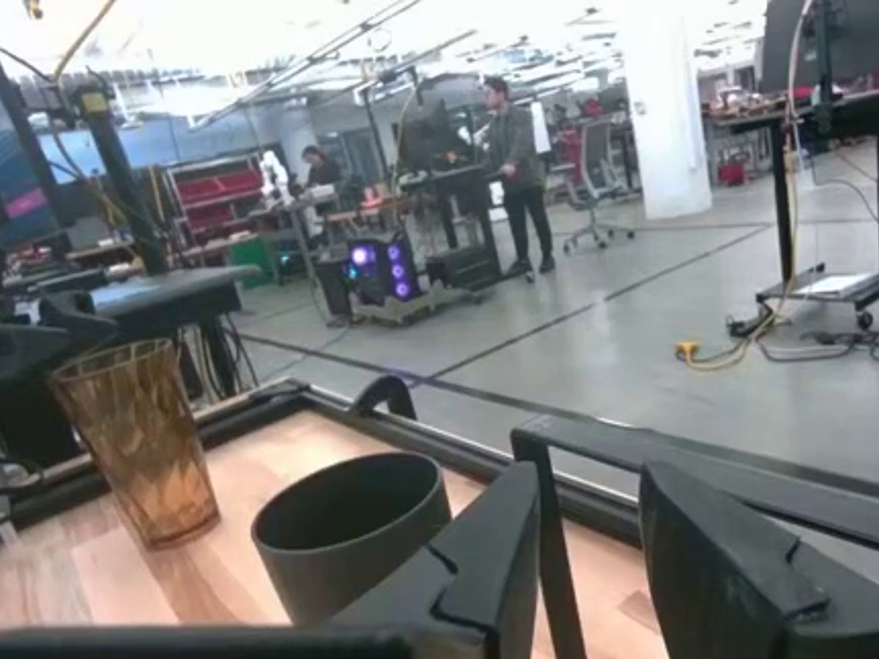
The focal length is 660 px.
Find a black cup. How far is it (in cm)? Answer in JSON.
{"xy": [325, 529], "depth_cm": 30.0}
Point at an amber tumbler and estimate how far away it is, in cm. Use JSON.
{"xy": [121, 394], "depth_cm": 49.4}
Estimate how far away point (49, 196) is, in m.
0.827
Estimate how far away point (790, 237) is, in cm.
335.8
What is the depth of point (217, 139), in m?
4.843
